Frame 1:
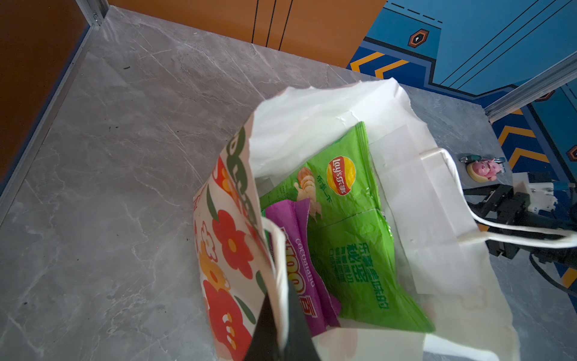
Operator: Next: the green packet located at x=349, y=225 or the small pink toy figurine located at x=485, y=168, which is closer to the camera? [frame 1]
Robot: The green packet.
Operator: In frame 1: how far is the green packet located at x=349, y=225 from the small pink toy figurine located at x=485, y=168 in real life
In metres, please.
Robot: ~0.578 m.
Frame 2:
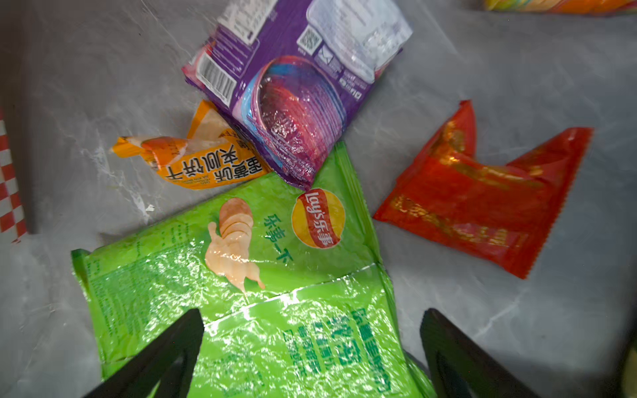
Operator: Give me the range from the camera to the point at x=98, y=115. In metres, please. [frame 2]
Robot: ~0.202 m.
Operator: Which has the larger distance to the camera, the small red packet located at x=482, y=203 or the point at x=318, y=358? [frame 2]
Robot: The point at x=318, y=358.
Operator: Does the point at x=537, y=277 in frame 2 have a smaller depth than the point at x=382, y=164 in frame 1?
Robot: Yes.
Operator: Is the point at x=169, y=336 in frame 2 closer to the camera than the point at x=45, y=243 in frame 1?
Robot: Yes.
